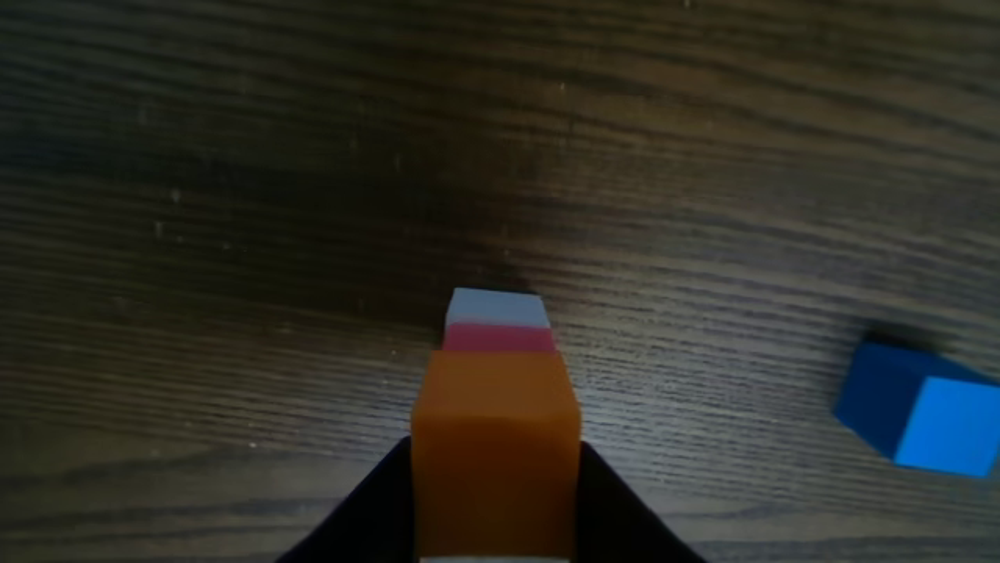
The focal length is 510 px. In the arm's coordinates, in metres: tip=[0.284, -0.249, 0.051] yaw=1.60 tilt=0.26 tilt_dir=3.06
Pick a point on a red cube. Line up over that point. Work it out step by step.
Red cube: at (500, 338)
Going straight down, the gripper lands at: (491, 469)
Error right in the picture ≈ 0.003 m
Error up in the picture ≈ 0.019 m
Picture right, in the arm's axes = (cos(yaw), sin(yaw)) = (cos(1.60), sin(1.60)) = (-0.029, 1.000)
Picture up, in the arm's axes = (-sin(yaw), cos(yaw)) = (-1.000, -0.029)
Move = error right × picture right + error up × picture up = 0.003 × (-0.029, 1.000) + 0.019 × (-1.000, -0.029) = (-0.019, 0.002) m
Target = tip + move = (0.284, -0.249) + (-0.019, 0.002) = (0.265, -0.247) m
Distance to move = √((-0.019)² + 0.002²) = 0.019 m
Lined up before the move (within 0.02 m)? 0.019 < 0.02, so yes
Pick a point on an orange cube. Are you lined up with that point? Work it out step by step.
Orange cube: at (496, 446)
Going straight down, the gripper lands at: (491, 469)
Error right in the picture ≈ 0.000 m
Error up in the picture ≈ 0.012 m
Picture right, in the arm's axes = (cos(yaw), sin(yaw)) = (cos(1.60), sin(1.60)) = (-0.029, 1.000)
Picture up, in the arm's axes = (-sin(yaw), cos(yaw)) = (-1.000, -0.029)
Move = error right × picture right + error up × picture up = 0.000 × (-0.029, 1.000) + 0.012 × (-1.000, -0.029) = (-0.012, 0.000) m
Target = tip + move = (0.284, -0.249) + (-0.012, 0.000) = (0.272, -0.249) m
Distance to move = √((-0.012)² + 0.000²) = 0.012 m
Lined up (within 0.02 m)? 0.012 < 0.02, so yes
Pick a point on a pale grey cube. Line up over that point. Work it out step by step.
Pale grey cube: at (500, 307)
Going straight down, the gripper lands at: (491, 469)
Error right in the picture ≈ 0.003 m
Error up in the picture ≈ 0.020 m
Picture right, in the arm's axes = (cos(yaw), sin(yaw)) = (cos(1.60), sin(1.60)) = (-0.029, 1.000)
Picture up, in the arm's axes = (-sin(yaw), cos(yaw)) = (-1.000, -0.029)
Move = error right × picture right + error up × picture up = 0.003 × (-0.029, 1.000) + 0.020 × (-1.000, -0.029) = (-0.020, 0.002) m
Target = tip + move = (0.284, -0.249) + (-0.020, 0.002) = (0.264, -0.247) m
Distance to move = √((-0.020)² + 0.002²) = 0.02010 m
Lined up before the move (within 0.02 m)? 0.02010 ≥ 0.02, so no
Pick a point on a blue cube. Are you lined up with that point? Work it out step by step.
Blue cube: at (922, 410)
Going straight down, the gripper lands at: (491, 469)
Error right in the picture ≈ 0.113 m
Error up in the picture ≈ -0.002 m
Picture right, in the arm's axes = (cos(yaw), sin(yaw)) = (cos(1.60), sin(1.60)) = (-0.029, 1.000)
Picture up, in the arm's axes = (-sin(yaw), cos(yaw)) = (-1.000, -0.029)
Move = error right × picture right + error up × picture up = 0.113 × (-0.029, 1.000) + (-0.002) × (-1.000, -0.029) = (-0.001, 0.113) m
Target = tip + move = (0.284, -0.249) + (-0.001, 0.113) = (0.283, -0.136) m
Distance to move = √((-0.001)² + 0.113²) = 0.113 m
Lined up (within 0.02 m)? 0.113 ≥ 0.02, so no
